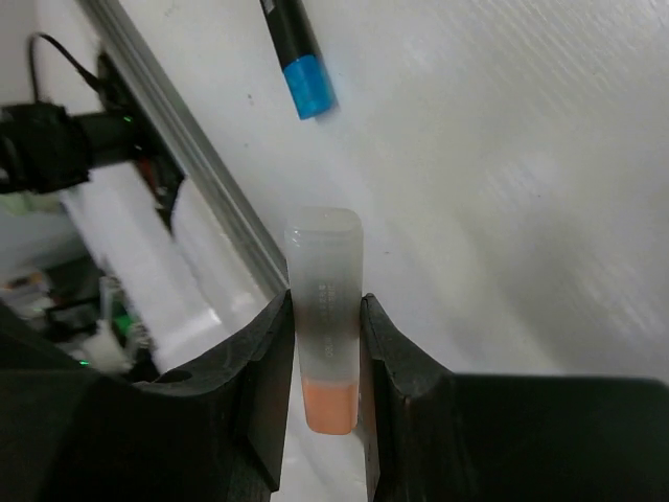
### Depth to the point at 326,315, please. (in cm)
14.0

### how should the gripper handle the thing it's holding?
keep a gentle but steady grip on its sides so it doesn't slip or get squashed.

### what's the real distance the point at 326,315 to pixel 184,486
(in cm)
8.8

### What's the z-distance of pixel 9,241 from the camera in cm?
210.3

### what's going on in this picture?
a dark two-fingered gripper is holding a translucent item with an orange end over a whitish surface, with a black and blue pen-like object lying nearby and blurry equipment off to the left.

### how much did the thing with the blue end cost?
i can't tell its price from a photo.

